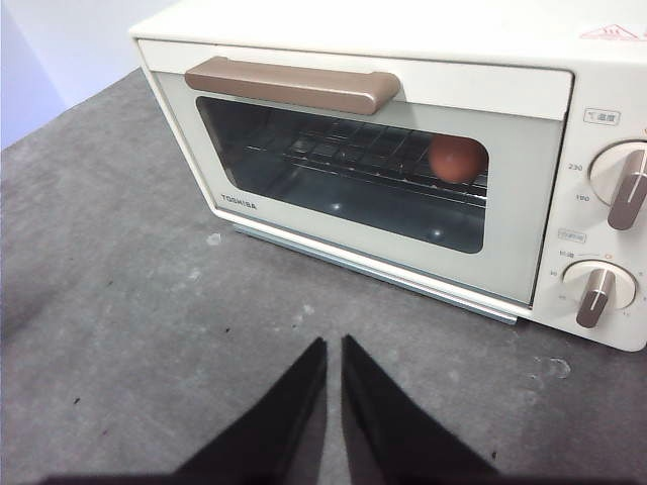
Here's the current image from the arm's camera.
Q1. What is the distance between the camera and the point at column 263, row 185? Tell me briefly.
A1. Along the camera's viewing axis, the point at column 263, row 185 is 44.5cm out.

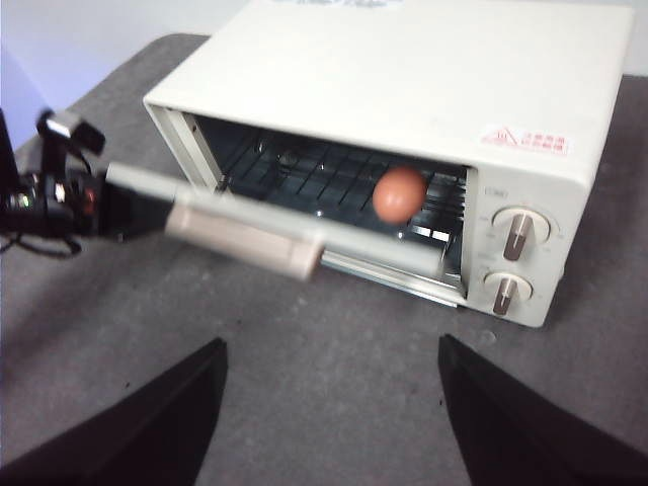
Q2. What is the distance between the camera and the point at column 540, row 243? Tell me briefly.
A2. Along the camera's viewing axis, the point at column 540, row 243 is 30.7cm out.

